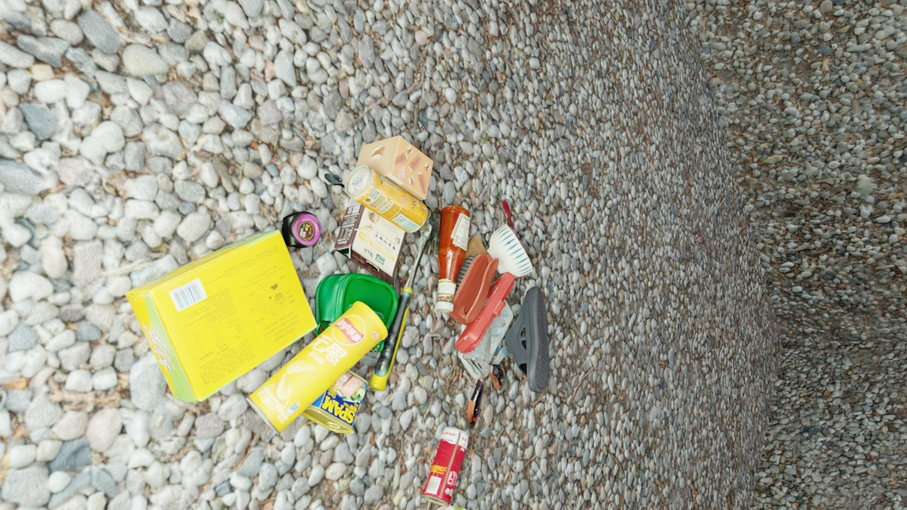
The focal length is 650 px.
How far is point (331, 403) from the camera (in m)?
0.982
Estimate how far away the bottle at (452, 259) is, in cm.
125.1
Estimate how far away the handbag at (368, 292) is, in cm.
105.3
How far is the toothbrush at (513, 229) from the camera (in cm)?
148.1
